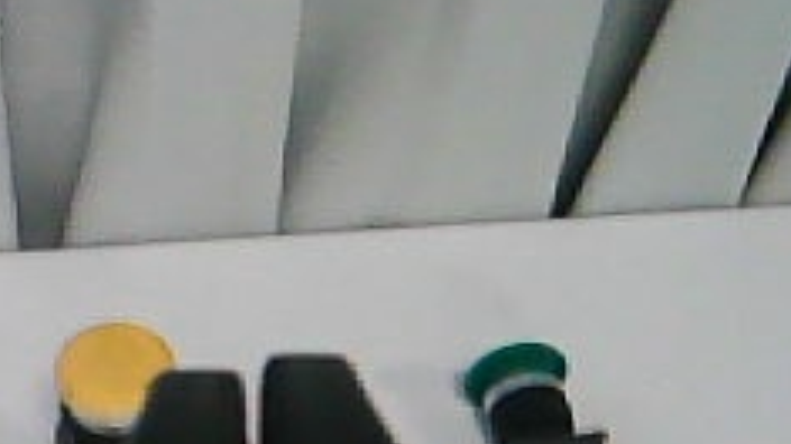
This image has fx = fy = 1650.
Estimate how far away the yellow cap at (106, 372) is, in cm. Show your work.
True size ≈ 3.6 cm
Opposite edges: (75, 420), (139, 324)
Size in pixels = √((139 - 75)² + (420 - 324)²) = 115 px
Depth = focal length · true size / size in pixels = 1650 · 3.6 / 115 = 51.7 cm
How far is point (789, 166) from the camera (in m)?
0.705
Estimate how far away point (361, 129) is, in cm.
64.5
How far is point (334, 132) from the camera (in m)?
0.650
